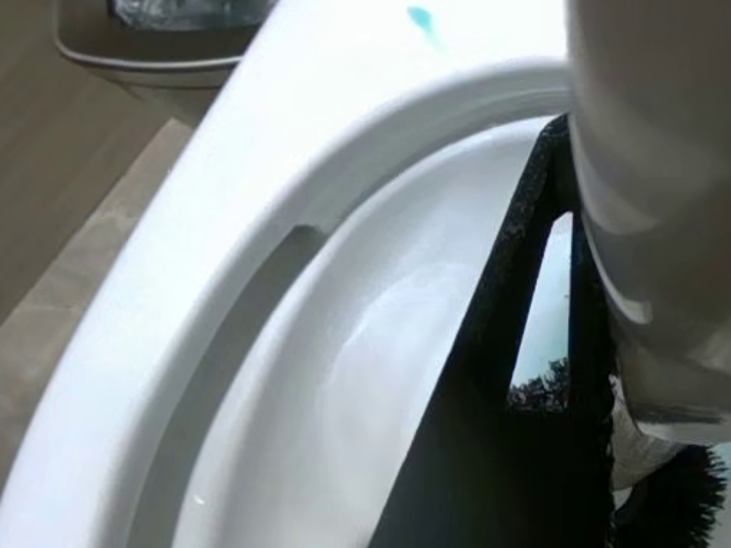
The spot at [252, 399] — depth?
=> 46.0 cm.
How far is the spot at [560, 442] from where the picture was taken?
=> 7.9 cm.
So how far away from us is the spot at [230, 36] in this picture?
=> 57.5 cm.
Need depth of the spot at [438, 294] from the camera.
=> 49.8 cm.
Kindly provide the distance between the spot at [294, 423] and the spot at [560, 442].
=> 41.1 cm.
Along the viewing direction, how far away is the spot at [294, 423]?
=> 48.3 cm.
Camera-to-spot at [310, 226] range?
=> 43.7 cm.
